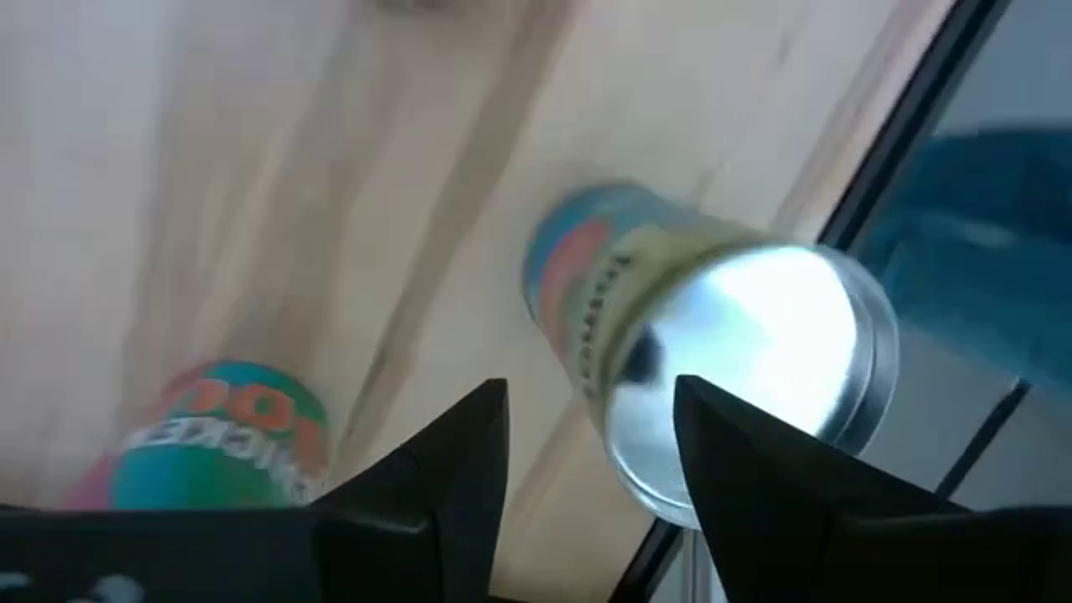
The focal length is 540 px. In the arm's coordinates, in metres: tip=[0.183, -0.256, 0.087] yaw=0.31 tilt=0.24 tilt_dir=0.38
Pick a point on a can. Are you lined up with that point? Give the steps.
Can: pixel (667, 293)
Going straight down, the gripper lands at: (561, 355)
Error right in the picture ≈ 0.017 m
Error up in the picture ≈ 0.021 m
Picture right, in the arm's axes = (cos(yaw), sin(yaw)) = (cos(0.31), sin(0.31)) = (0.952, 0.305)
Picture up, in the arm's axes = (-sin(yaw), cos(yaw)) = (-0.305, 0.952)
Move = error right × picture right + error up × picture up = 0.017 × (0.952, 0.305) + 0.021 × (-0.305, 0.952) = (0.010, 0.025) m
New position = tip + move = (0.183, -0.256) + (0.010, 0.025) = (0.193, -0.231) m
Length of the move = √(0.010² + 0.025²) = 0.027 m
Lined up (within 0.02 m)? 0.027 ≥ 0.02, so no
